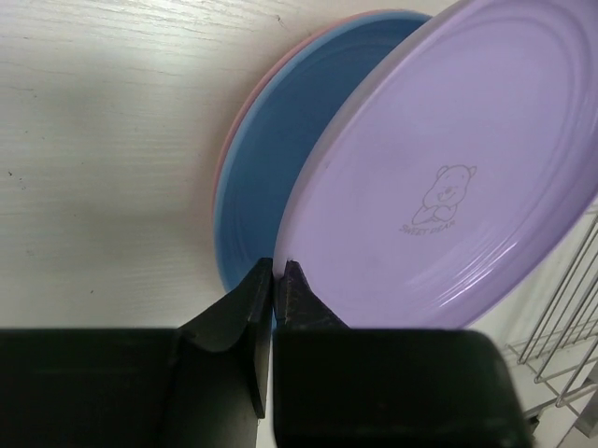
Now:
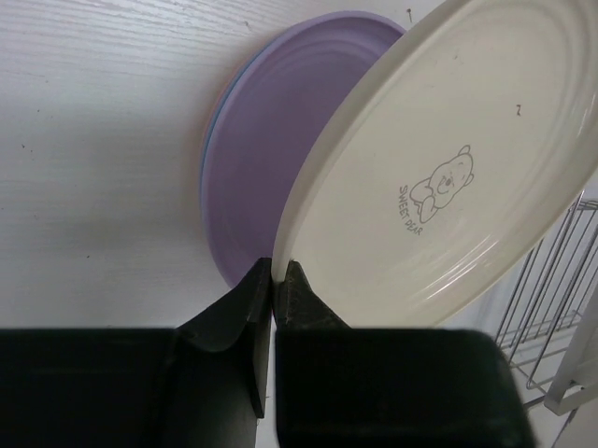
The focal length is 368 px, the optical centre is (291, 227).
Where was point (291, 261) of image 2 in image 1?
on the gripper
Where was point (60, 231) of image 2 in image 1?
[63, 265]
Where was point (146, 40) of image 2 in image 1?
[156, 42]
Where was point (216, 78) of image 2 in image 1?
[240, 85]
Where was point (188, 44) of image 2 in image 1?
[207, 45]
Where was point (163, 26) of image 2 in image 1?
[178, 24]
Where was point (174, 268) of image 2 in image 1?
[191, 297]
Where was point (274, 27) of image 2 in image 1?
[310, 20]
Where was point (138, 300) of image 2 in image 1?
hidden
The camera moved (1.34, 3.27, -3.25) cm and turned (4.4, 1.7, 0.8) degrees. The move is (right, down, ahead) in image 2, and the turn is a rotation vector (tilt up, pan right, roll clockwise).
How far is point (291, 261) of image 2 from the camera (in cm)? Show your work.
In image 1: it moves with the camera, so can't triangulate
Estimated depth ~ 13.9 cm
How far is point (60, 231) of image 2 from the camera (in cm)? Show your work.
In image 1: (63, 265)
Lens distortion: small
Without the rotation = (63, 265) rotated by (-4.4, -1.7, -0.8) degrees = (46, 298)
Disparity in y = 298 - 231 = 67 px
Pixels from centre = 298 - 227 = 71 px
Depth = (focal length * move down - pixels from centre * move ahead) / disparity = (368 * 3.27 - 71 * (-3.25)) / 67 = (1203.36 - (-230.75)) / 67 = 1434.11 / 67 = 21.4 cm
